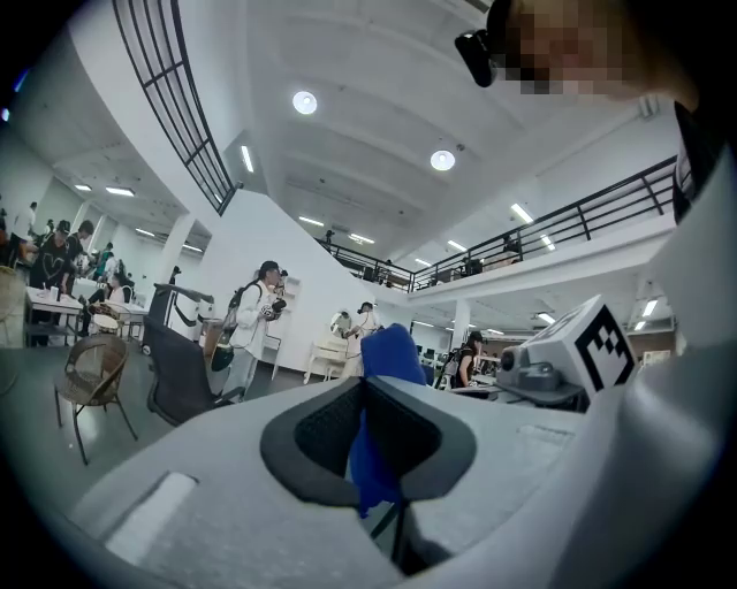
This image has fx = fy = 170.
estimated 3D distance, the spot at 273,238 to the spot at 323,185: 384 cm
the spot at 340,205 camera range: 680 cm
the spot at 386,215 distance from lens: 689 cm
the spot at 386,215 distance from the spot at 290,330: 586 cm
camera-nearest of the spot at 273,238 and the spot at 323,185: the spot at 273,238
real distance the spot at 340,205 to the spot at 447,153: 488 cm
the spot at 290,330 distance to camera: 329 cm
